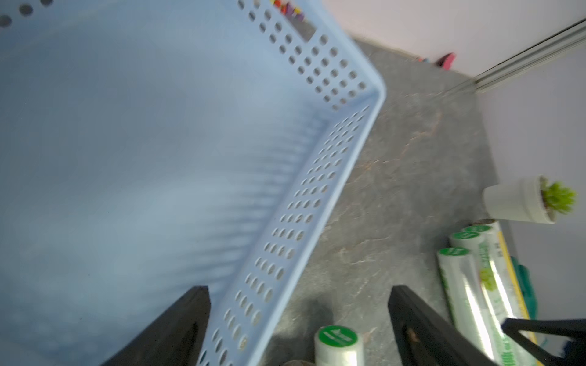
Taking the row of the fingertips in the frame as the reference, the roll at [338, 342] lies below it.
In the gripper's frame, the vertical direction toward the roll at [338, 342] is down.
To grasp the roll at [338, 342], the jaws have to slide right.
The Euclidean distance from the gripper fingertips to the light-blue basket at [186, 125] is 17.9 centimeters.
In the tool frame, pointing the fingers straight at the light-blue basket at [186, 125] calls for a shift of 10.5 centimeters left and 4.3 centimeters up.
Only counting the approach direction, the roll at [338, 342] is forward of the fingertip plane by 4.9 centimeters.
